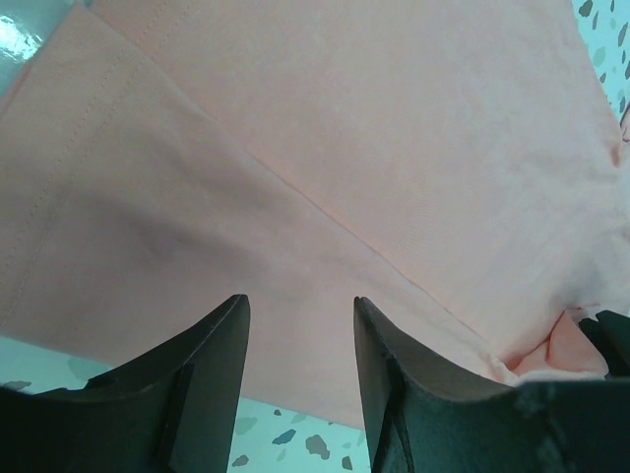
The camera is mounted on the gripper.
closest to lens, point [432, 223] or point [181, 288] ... point [181, 288]
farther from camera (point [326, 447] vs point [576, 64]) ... point [576, 64]
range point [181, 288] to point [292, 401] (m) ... 0.106
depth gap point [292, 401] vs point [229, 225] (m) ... 0.051
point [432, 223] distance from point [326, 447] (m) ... 0.170
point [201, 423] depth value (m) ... 0.084
